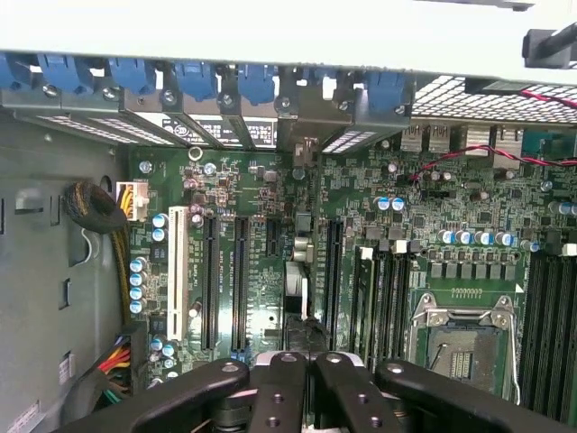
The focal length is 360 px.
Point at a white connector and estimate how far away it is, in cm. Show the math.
Pixel: (177, 320)
Endpoints: (176, 340), (179, 207)
Span in the image = √((179 - 176)² + (340 - 207)²) = 133 px
True span ≈ 8.6 cm
Distance from the camera = focal length × true span / span in the image = 360 × 8.6 / 133 = 23.3 cm
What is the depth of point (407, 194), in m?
0.239
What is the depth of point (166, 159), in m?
0.231
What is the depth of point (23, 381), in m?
0.150
